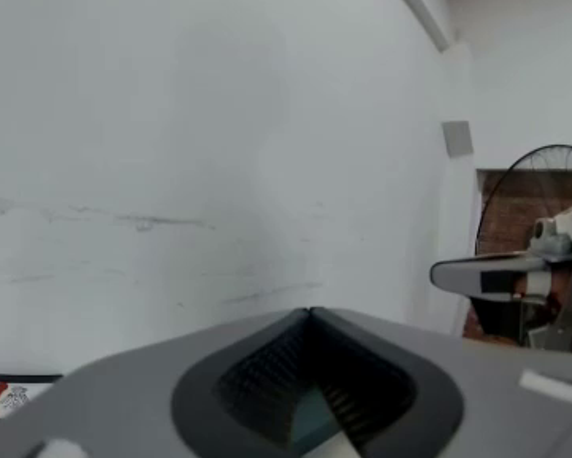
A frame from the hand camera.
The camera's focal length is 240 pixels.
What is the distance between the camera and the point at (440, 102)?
1007 millimetres
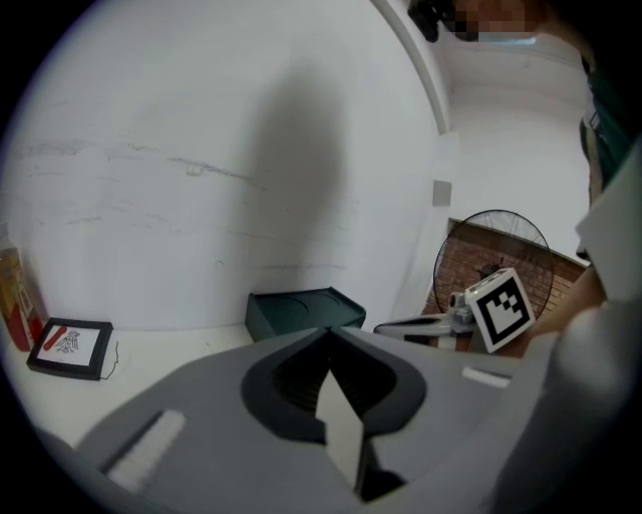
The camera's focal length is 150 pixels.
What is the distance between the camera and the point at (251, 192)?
230 millimetres
